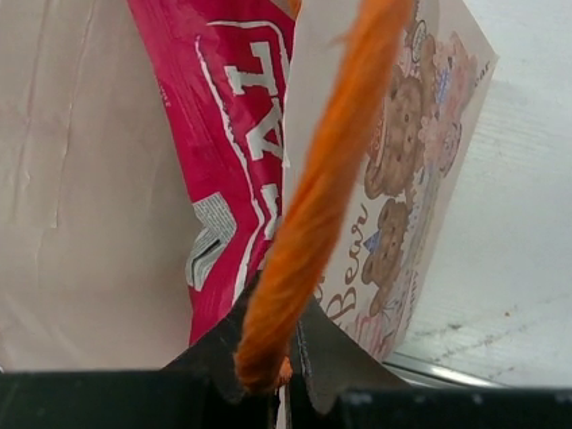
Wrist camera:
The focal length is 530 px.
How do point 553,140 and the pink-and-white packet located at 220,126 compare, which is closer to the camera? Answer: the pink-and-white packet located at 220,126
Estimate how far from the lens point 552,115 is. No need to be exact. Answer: 38 cm
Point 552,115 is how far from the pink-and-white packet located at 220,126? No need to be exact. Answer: 29 cm
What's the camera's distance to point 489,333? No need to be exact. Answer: 39 cm
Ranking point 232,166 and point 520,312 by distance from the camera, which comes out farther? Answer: point 520,312
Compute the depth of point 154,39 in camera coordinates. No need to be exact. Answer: 19 cm
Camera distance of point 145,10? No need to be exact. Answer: 19 cm
